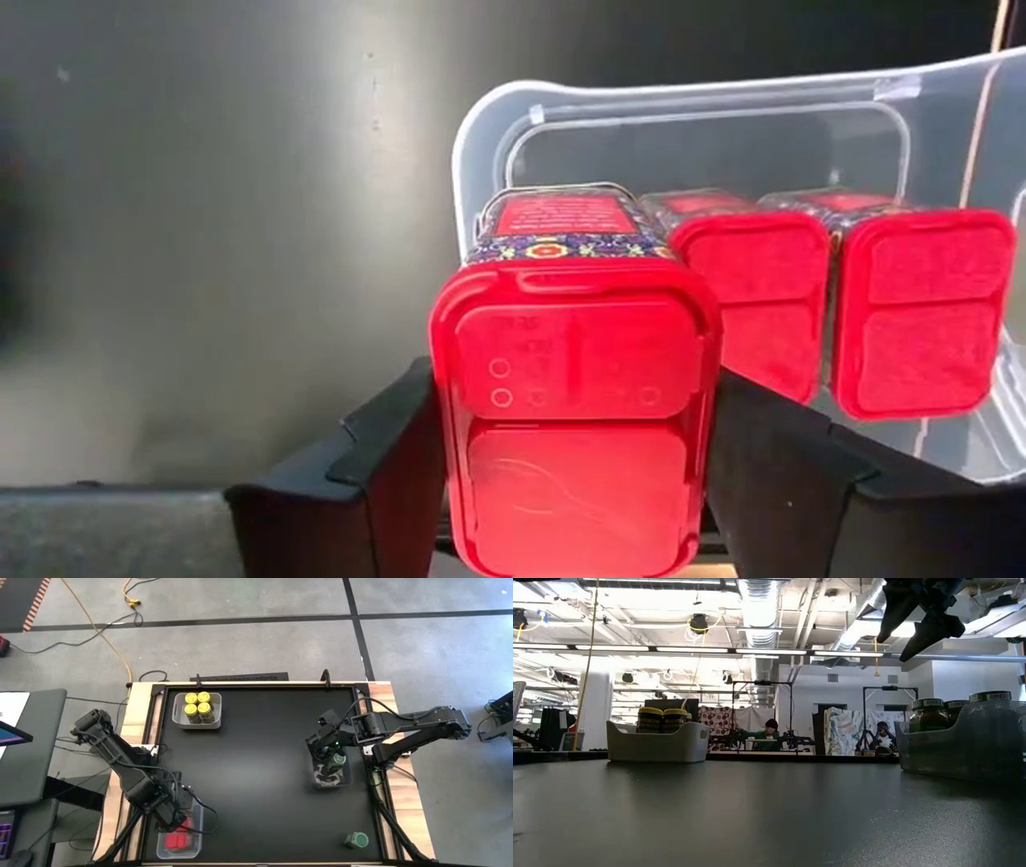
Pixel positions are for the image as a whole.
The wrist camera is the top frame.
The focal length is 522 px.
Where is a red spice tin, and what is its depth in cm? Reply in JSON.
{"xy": [578, 393], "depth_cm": 8.8}
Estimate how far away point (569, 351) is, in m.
0.085
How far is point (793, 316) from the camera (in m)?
0.160
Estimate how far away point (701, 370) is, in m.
0.086
